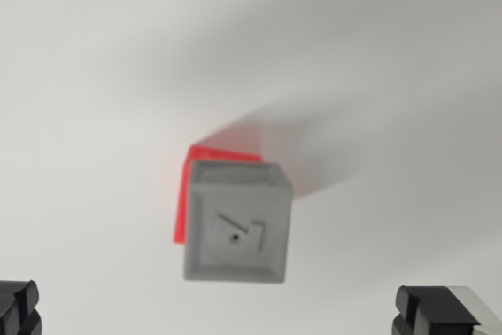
The width across the grey cube works out to 0.051 meters.
Measured from the camera, the white tabletop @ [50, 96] is 0.316 meters away.
